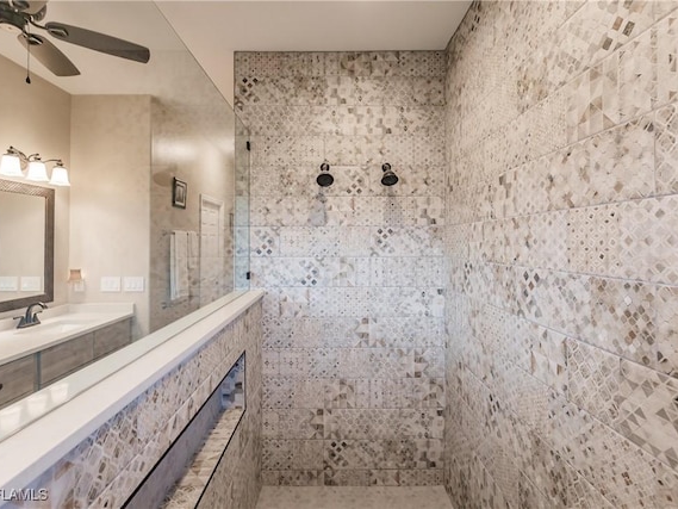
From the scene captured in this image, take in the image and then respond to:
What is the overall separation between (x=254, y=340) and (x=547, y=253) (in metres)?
1.73

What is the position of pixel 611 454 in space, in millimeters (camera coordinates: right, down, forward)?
(731, 536, 953)

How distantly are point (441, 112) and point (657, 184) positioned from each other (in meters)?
1.84

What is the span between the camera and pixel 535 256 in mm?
1333

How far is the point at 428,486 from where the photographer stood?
245 centimetres

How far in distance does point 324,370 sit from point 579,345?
172cm

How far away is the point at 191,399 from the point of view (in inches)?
49.5

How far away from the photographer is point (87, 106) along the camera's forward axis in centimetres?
105

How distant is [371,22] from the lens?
2157 mm

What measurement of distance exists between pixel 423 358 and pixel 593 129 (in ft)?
5.98

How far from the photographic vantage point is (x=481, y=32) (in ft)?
6.01

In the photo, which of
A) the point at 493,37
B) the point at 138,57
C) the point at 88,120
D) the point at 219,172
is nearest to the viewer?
the point at 88,120

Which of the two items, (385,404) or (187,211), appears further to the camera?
(385,404)

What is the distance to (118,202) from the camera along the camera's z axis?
1.19 m

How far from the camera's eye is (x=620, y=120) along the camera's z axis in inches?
36.6

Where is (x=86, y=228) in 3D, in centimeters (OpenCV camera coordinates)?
(-72, -7, 104)

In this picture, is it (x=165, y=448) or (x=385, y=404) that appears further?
(x=385, y=404)

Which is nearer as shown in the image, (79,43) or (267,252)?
(79,43)

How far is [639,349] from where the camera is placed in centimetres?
87

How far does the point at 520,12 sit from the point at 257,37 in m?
1.58

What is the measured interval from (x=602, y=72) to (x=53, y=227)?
5.00ft

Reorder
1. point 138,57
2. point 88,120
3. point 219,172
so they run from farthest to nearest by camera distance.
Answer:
1. point 219,172
2. point 138,57
3. point 88,120

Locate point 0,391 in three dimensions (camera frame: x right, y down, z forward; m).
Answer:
(-0.67, 0.27, 0.73)
